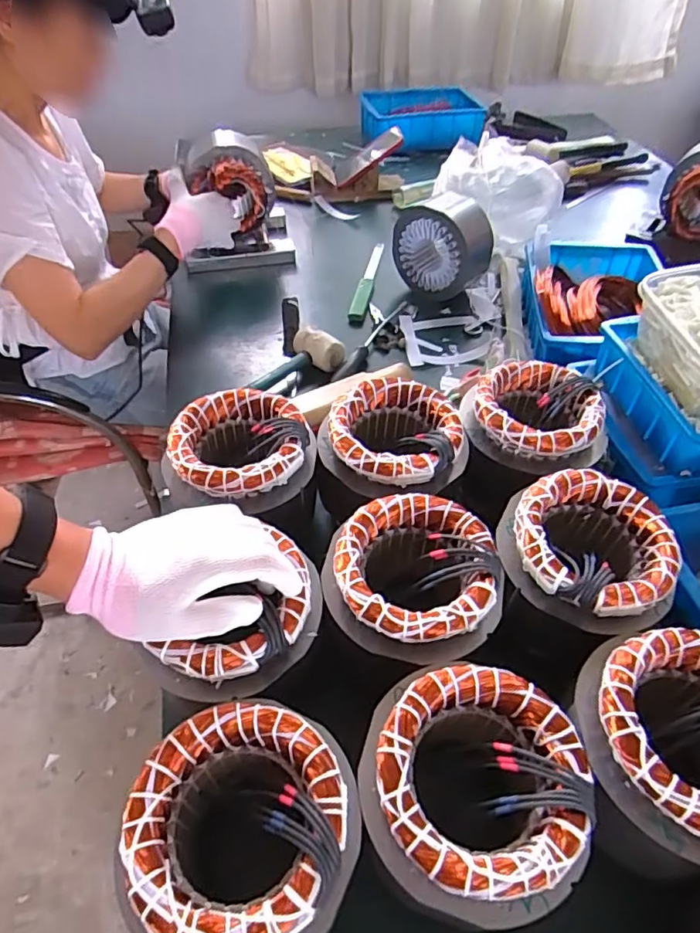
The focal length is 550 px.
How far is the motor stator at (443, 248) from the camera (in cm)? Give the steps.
Edges: (443, 194), (443, 303)
Physical span across the view ≈ 18.2 cm
Apparent span = 303 - 194 = 109 px
Depth = focal length · physical span / apparent span = 550 · 18.2 / 109 = 91.8 cm
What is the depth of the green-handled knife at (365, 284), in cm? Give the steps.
Edges: (382, 244), (352, 325)
Physical span across the view ≈ 15.4 cm
Apparent span = √((382 - 352)² + (325 - 244)²) = 86 px
Depth = focal length · physical span / apparent span = 550 · 15.4 / 86 = 98.5 cm
